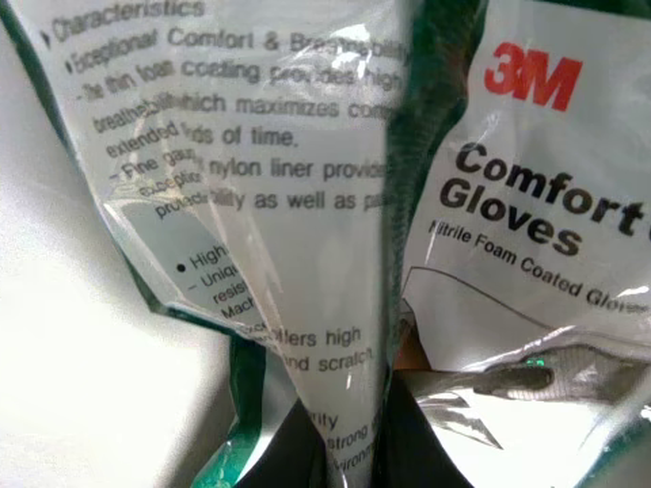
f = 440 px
<question>What's the camera's distance to the surface at column 26, row 443, in inches? Number only.</question>
<answer>4.7</answer>
<question>What's the camera's distance to the surface at column 46, row 311, in inches? Number only.</question>
<answer>4.3</answer>
<question>What's the camera's distance to the surface at column 21, row 416, in inches? Number only.</question>
<answer>4.6</answer>
<question>What's the camera's distance to the surface at column 315, row 454, in inches? Number only.</question>
<answer>2.6</answer>
<question>What's the camera's distance to the surface at column 431, row 433, in inches? Number only.</question>
<answer>2.7</answer>
<question>What's the camera's distance to the surface at column 10, row 431, in inches? Number only.</question>
<answer>4.7</answer>
<question>Checking: how far is the surface at column 31, row 251 from my camera right now, in inches? Number only.</question>
<answer>4.1</answer>
<question>What's the 3D distance the surface at column 21, row 416 to the surface at column 31, row 251, in inches? Number only.</question>
<answer>1.9</answer>
